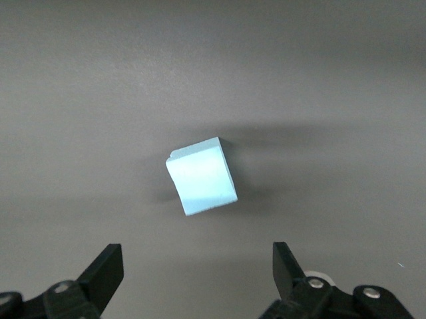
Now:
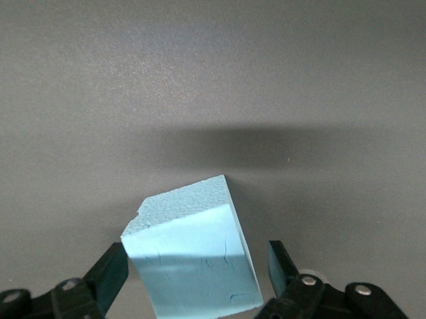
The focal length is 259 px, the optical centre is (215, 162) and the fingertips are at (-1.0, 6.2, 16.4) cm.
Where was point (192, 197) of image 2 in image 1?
[199, 146]
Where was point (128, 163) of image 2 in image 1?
[162, 130]
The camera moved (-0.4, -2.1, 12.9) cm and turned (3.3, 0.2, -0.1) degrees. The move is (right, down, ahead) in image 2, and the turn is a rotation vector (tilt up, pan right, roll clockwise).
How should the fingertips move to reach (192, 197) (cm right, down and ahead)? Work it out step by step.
Match in image 1: (199, 146)
Lens distortion: small
With the camera's turn undone = (199, 146) rotated by (-3.3, -0.2, 0.1) degrees = (198, 161)
Shift in y = 161 - 197 = -36 px
Pixels from centre = 161 - 162 = -1 px
Depth = (focal length × move down - pixels from centre × move ahead) / shift = (259 × (-2.1) - (-1) × 12.9) / (-36) = (-543.9 - (-12.9)) / (-36) = -531 / (-36) = 14.8 cm
Right of the camera = (x - centre x) × depth / focal length = (192 - 215) × 14.8 / 259 = -1.3 cm
Down from the camera = (y - centre y) × depth / focal length = (197 - 162) × 14.8 / 259 = 2.0 cm
Offset = (right, down, depth) - fingertips = (-1.3, 2.0, 14.8) - (-1.0, 6.2, 16.4) = (-0.3, -4.2, -1.6) cm
Is that point where the fingertips would close? no
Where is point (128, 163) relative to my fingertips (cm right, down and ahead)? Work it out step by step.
Match in image 1: (162, 130)
Lens distortion: small
With the camera's turn undone = (162, 130) rotated by (-3.3, -0.2, 0.1) degrees = (161, 145)
Shift in x = 161 - 128 = 33 px
Pixels from centre = 161 - 215 = -54 px
Depth = (focal length × move right - pixels from centre × move ahead) / shift = (259 × (-0.4) - (-54) × 12.9) / 33 = (-103.6 - (-696.6)) / 33 = 593 / 33 = 18.0 cm
Right of the camera = (x - centre x) × depth / focal length = (128 - 215) × 18.0 / 259 = -6.0 cm
Down from the camera = (y - centre y) × depth / focal length = (163 - 162) × 18.0 / 259 = 0.1 cm
Offset = (right, down, depth) - fingertips = (-6.0, 0.1, 18.0) - (-1.0, 6.2, 16.4) = (-5.0, -6.1, 1.6) cm
Is that point where the fingertips would close? no
